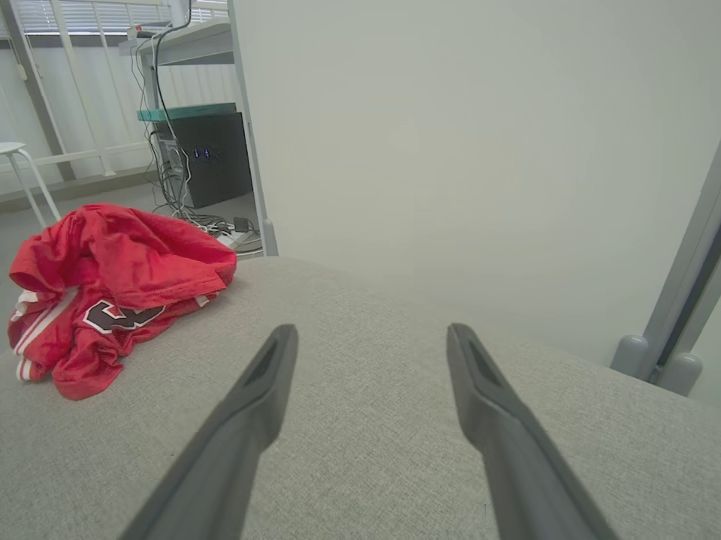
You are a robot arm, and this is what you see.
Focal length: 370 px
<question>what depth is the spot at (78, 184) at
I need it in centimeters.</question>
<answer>247.2 cm</answer>
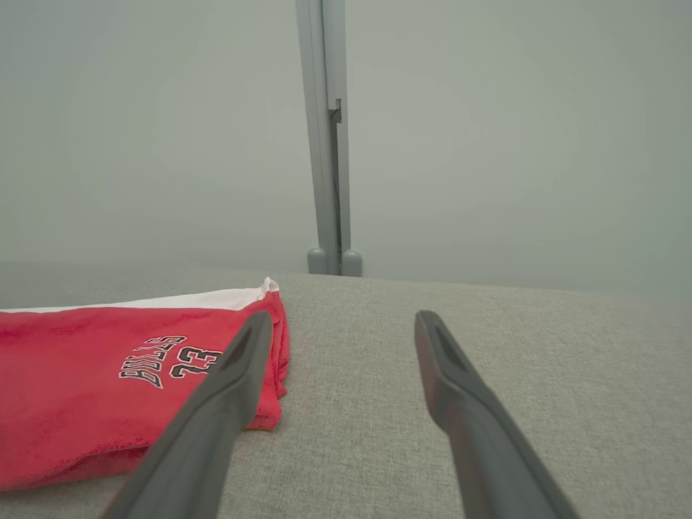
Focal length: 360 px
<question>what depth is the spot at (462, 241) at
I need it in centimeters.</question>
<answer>65.3 cm</answer>
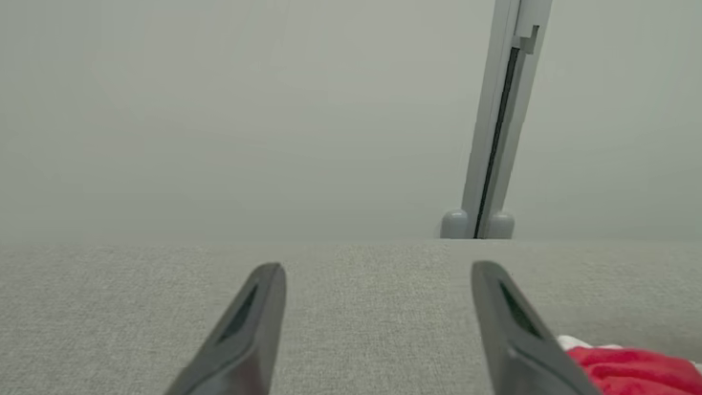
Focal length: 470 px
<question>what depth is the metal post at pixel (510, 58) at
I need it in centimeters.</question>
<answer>63.0 cm</answer>
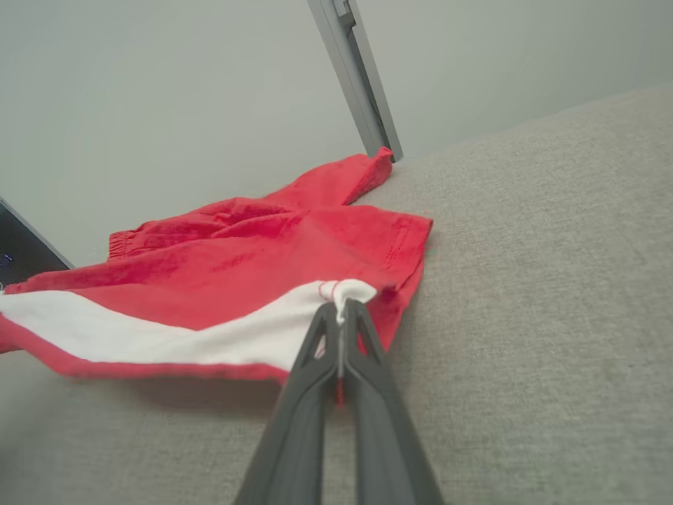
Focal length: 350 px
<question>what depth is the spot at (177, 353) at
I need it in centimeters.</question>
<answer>16.0 cm</answer>
